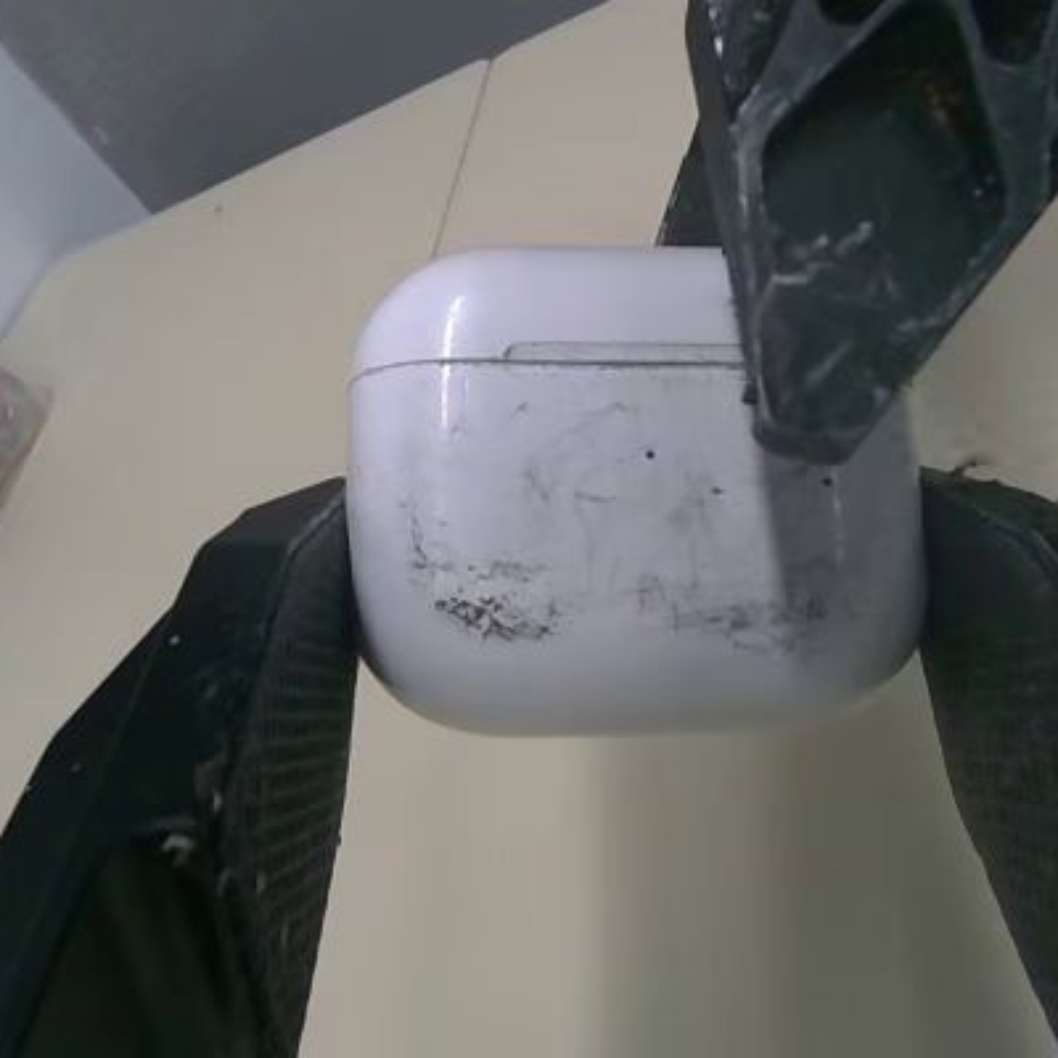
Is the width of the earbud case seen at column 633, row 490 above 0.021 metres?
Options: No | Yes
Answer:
Yes
